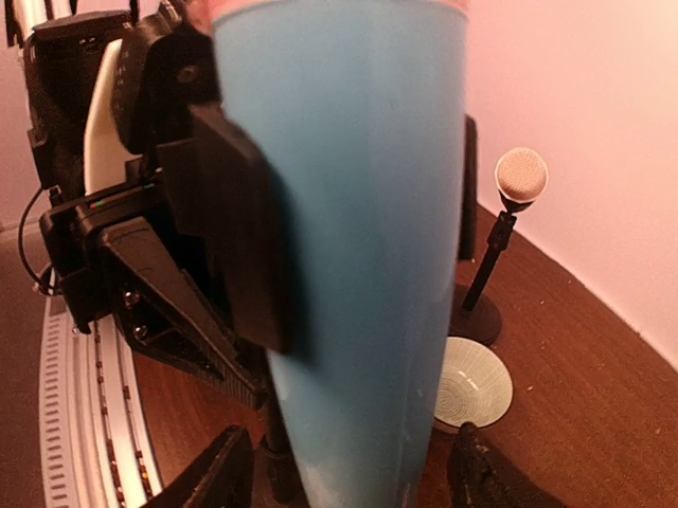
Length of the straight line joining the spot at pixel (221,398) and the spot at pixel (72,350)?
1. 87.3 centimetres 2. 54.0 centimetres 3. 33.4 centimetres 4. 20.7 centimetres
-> 4
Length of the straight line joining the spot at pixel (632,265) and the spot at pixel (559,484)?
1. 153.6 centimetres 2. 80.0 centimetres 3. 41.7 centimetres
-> 3
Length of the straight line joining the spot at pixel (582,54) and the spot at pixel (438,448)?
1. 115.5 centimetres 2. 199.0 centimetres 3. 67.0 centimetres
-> 3
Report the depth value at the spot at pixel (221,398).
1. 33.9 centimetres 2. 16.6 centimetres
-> 1
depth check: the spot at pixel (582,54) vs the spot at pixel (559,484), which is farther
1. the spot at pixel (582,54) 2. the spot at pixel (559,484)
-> 1
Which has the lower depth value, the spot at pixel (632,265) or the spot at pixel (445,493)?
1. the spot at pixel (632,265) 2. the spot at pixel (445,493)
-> 2
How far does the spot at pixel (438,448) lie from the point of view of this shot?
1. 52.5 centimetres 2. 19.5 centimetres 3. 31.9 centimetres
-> 3
